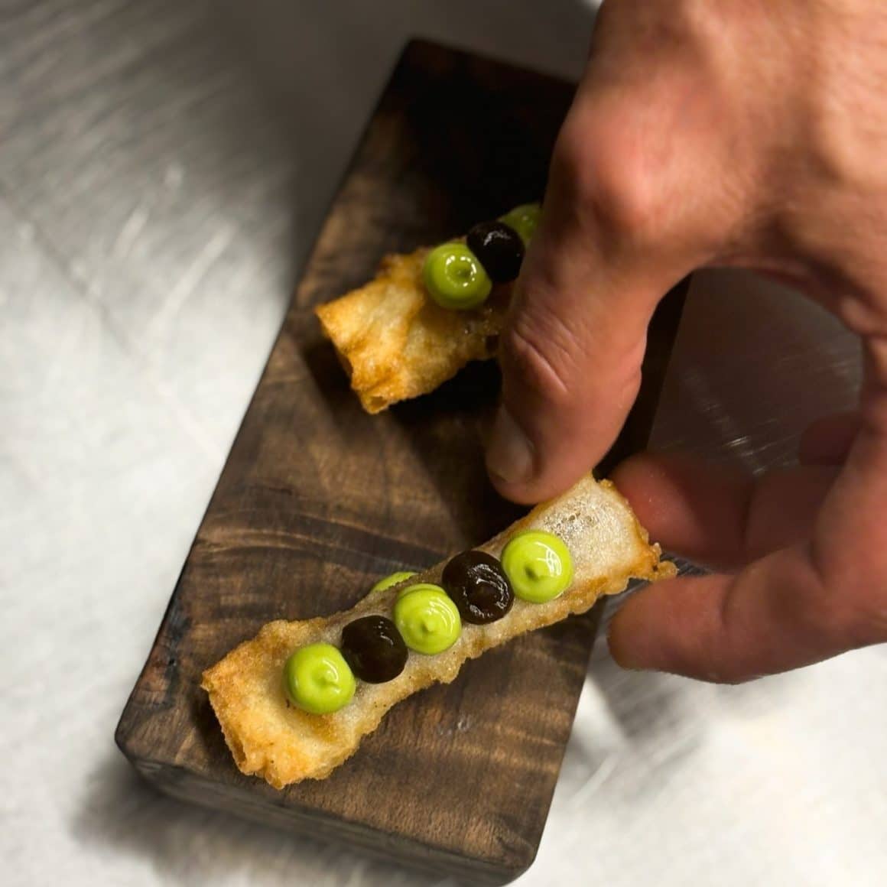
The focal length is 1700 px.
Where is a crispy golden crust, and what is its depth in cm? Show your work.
Location: (339, 732)
Edge pixels: (226, 740), (641, 527)
Apparent size = √((641 - 226)² + (740 - 527)²) = 466 px
Actual size ≈ 8.5 cm
Depth = focal length × actual size / apparent size = 1700 × 8.5 / 466 = 31.0 cm
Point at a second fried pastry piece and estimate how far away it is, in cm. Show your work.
Location: (405, 333)
Edge pixels: (327, 337), (501, 323)
Apparent size = √((501 - 327)² + (337 - 323)²) = 175 px
Actual size ≈ 3.4 cm
Depth = focal length × actual size / apparent size = 1700 × 3.4 / 175 = 33.0 cm
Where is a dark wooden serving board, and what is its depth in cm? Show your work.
Location: (384, 514)
Edge pixels: (347, 837), (433, 49)
Apparent size = √((433 - 347)² + (837 - 49)²) = 793 px
Actual size ≈ 15.3 cm
Depth = focal length × actual size / apparent size = 1700 × 15.3 / 793 = 32.8 cm
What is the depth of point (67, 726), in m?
0.354
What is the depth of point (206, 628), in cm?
32.0
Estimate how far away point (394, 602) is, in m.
0.313
